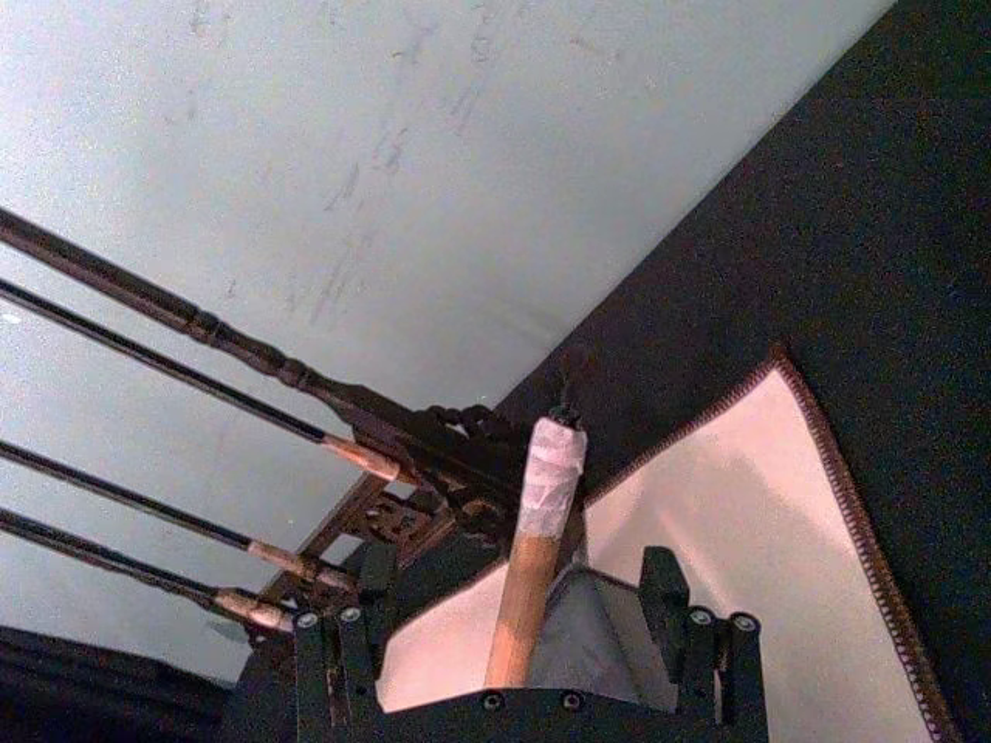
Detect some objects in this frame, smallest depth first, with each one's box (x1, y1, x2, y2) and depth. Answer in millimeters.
wooden stick: [485, 418, 587, 687], 159 mm
gray fabric piece: [528, 565, 675, 709], 198 mm
white cloth mat: [379, 364, 931, 743], 227 mm
black thin rod: [0, 441, 252, 551], 313 mm
black thin rod: [0, 508, 218, 608], 375 mm

